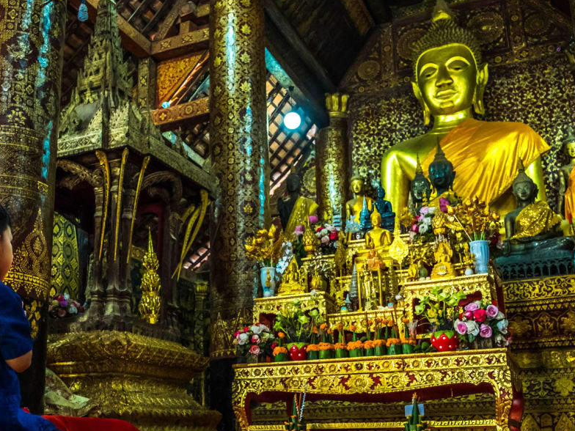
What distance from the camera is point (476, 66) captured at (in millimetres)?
10853

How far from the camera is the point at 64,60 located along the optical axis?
10439 millimetres

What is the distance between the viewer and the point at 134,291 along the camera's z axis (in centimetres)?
670

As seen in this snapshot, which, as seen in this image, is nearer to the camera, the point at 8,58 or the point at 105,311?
the point at 8,58

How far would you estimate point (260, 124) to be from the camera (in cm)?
724

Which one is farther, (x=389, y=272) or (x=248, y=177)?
(x=248, y=177)

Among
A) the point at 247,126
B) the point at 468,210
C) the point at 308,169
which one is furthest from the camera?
the point at 308,169

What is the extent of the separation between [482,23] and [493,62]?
0.78 metres

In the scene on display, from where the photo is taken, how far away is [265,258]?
566 cm

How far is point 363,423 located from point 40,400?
184 centimetres

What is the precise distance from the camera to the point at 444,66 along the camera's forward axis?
10.7 m

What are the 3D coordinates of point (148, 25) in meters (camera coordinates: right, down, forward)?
(-2.28, -3.12, 11.17)

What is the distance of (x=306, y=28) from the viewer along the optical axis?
11.7 metres

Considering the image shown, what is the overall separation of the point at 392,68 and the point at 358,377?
30.3 ft

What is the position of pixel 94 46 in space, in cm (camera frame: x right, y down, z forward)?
(-168, -147, 592)

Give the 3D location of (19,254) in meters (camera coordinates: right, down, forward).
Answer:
(-1.42, 0.21, 3.59)

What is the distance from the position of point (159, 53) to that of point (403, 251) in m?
6.77

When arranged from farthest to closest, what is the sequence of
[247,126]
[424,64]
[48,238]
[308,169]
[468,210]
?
[308,169]
[424,64]
[247,126]
[468,210]
[48,238]

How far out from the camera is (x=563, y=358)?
5357mm

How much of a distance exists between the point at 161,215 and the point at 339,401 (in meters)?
2.24

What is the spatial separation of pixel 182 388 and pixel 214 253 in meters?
1.55

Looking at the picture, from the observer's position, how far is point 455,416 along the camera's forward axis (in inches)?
203

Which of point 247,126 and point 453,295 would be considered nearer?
point 453,295
